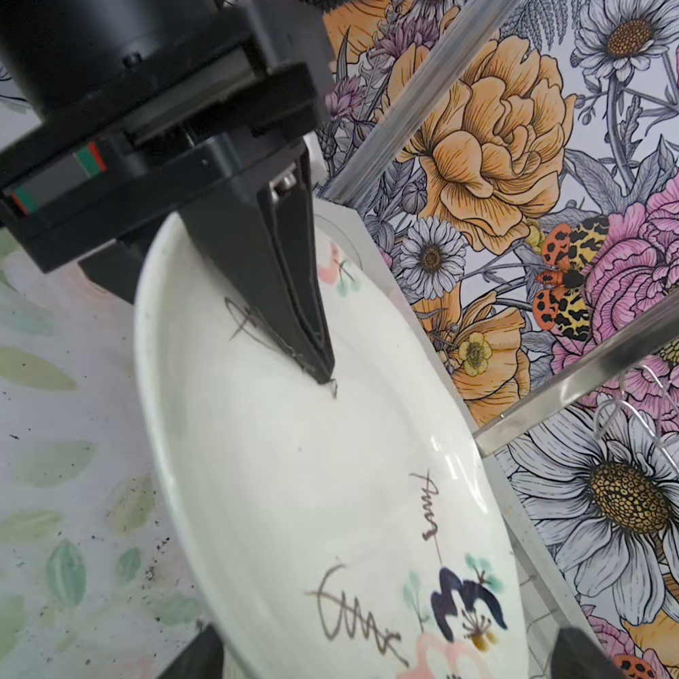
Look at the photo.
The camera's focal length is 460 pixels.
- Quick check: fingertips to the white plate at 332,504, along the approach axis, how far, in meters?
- Estimated 0.057 m.
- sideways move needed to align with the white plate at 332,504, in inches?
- That's 0.7 in left.
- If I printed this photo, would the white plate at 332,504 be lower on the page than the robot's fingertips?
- No.
